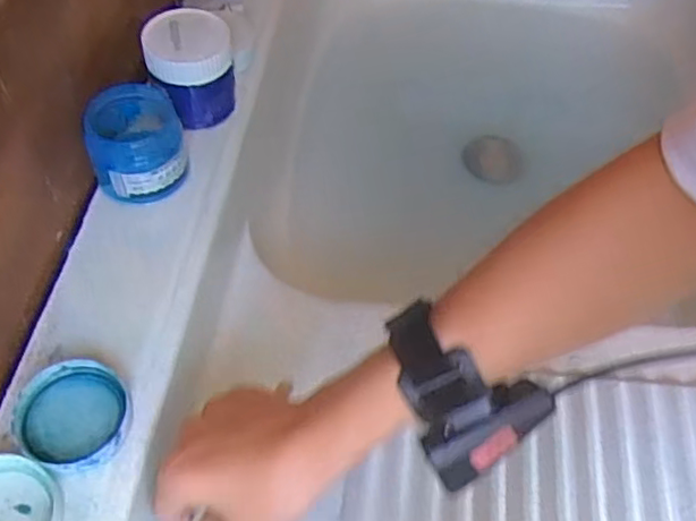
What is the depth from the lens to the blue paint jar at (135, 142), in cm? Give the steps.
Opposite edges: (135, 82), (135, 202)
Physical span across the view ≈ 7.5 cm
Span in the image = 202 - 82 = 120 px
Focal length ≈ 690 px
Distance = focal length * physical span / span in the image = 690 * 7.5 / 120 = 43.1 cm
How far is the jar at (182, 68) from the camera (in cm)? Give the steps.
Opposite edges: (189, 7), (189, 130)
Physical span across the view ≈ 8.2 cm
Span in the image = 130 - 7 = 123 px
Distance = focal length * physical span / span in the image = 690 * 8.2 / 123 = 46.0 cm
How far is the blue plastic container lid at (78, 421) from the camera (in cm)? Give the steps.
Opposite edges: (13, 415), (130, 415)
Physical span across the view ≈ 6.0 cm
Span in the image = 130 - 13 = 117 px
Distance = focal length * physical span / span in the image = 690 * 6.0 / 117 = 35.4 cm
